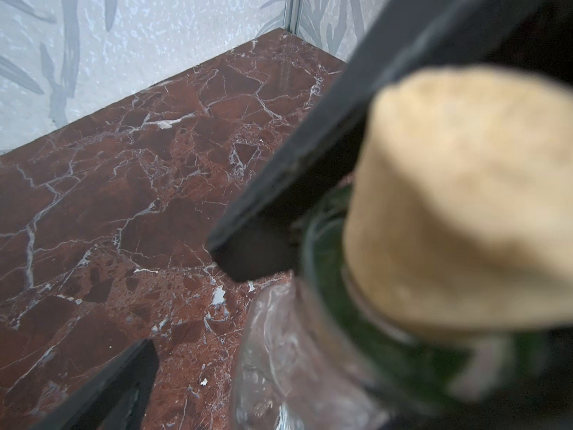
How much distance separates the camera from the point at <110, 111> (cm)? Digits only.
40.0
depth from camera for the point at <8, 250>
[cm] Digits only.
26.3
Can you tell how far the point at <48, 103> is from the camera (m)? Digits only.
0.355
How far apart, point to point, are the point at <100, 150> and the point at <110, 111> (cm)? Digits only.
9.0
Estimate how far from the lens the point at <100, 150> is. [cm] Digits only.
35.5
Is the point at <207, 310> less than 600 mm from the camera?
Yes.
